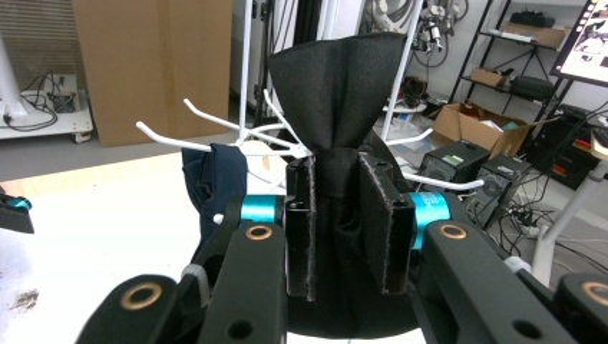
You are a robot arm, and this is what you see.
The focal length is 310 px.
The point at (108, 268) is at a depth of 0.35 m.
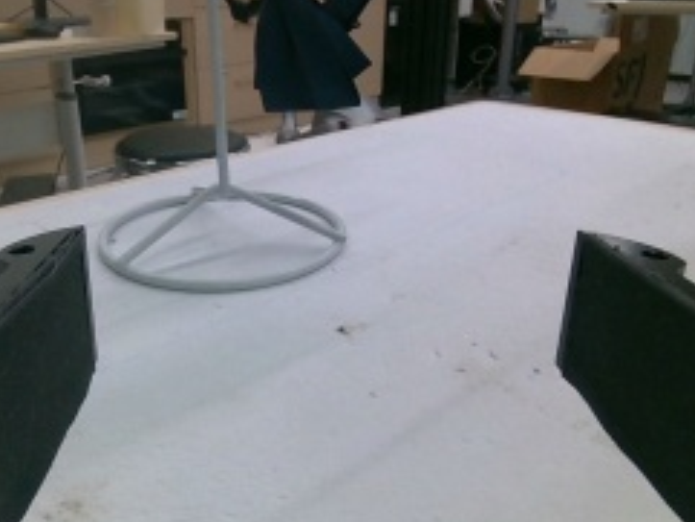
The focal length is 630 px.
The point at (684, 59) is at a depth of 3.54 m.
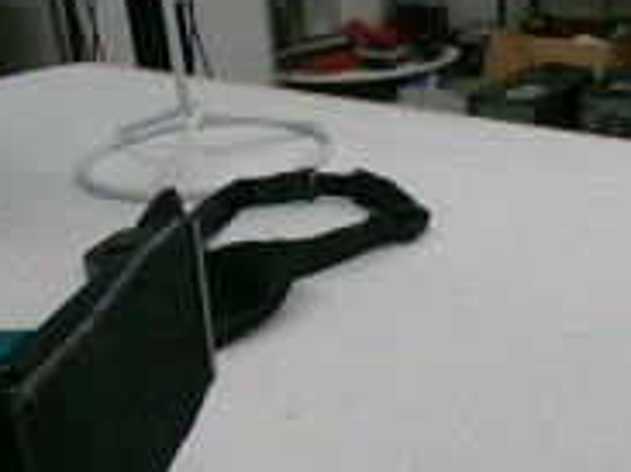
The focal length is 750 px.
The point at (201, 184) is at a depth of 0.40 m.
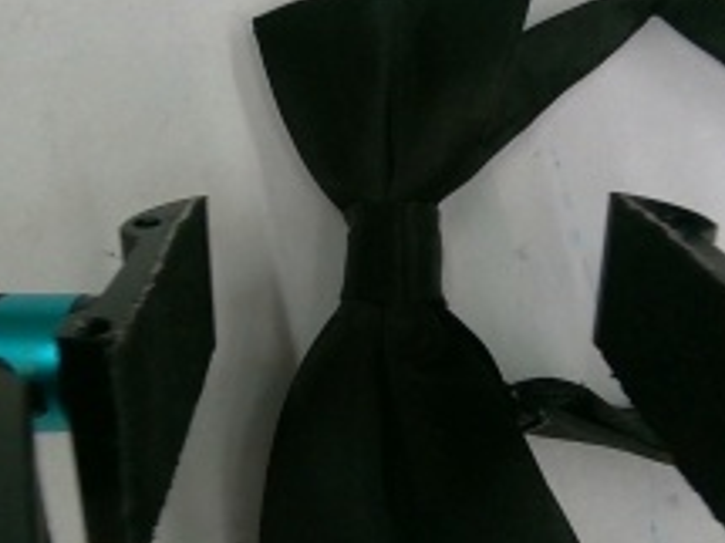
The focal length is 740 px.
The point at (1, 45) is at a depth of 0.12 m.
